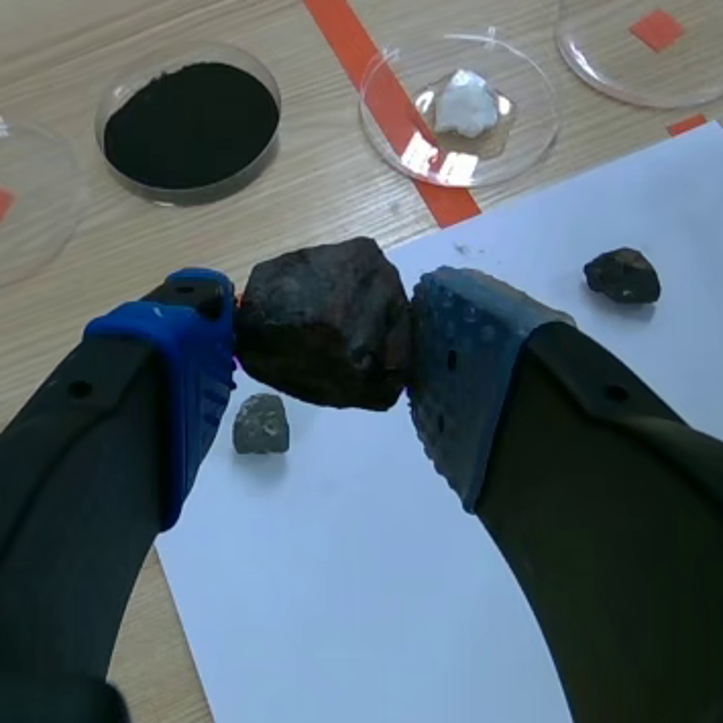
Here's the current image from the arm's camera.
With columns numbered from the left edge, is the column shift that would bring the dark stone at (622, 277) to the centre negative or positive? negative
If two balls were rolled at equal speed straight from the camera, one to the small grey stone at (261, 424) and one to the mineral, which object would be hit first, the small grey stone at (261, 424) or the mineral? the mineral
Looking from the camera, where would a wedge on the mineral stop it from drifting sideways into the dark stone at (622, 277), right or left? right
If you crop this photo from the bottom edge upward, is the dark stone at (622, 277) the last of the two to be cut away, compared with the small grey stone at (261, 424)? yes
